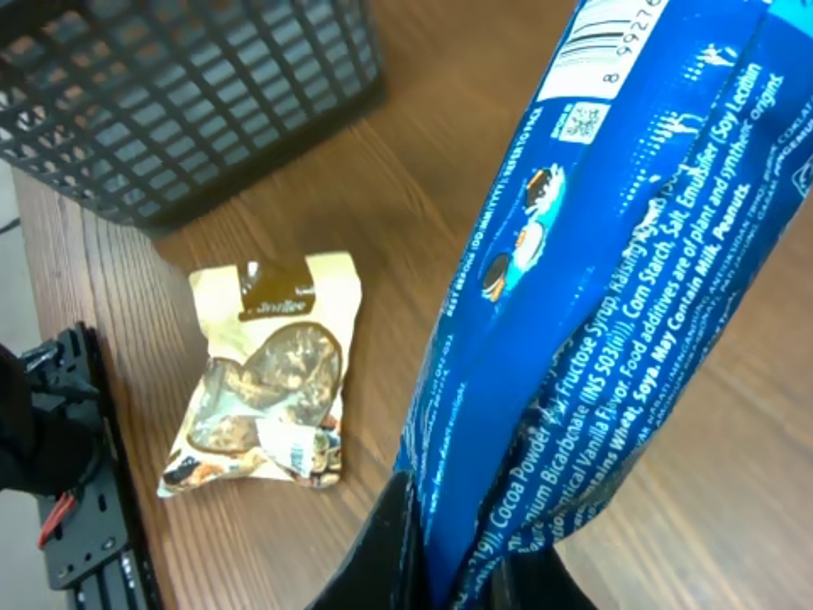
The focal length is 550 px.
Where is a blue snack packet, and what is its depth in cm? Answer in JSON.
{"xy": [700, 92], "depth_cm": 6.3}
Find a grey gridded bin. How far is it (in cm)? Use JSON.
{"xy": [146, 100], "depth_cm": 48.4}
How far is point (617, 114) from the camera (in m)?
0.069
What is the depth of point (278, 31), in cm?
49.3
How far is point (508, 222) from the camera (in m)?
0.079
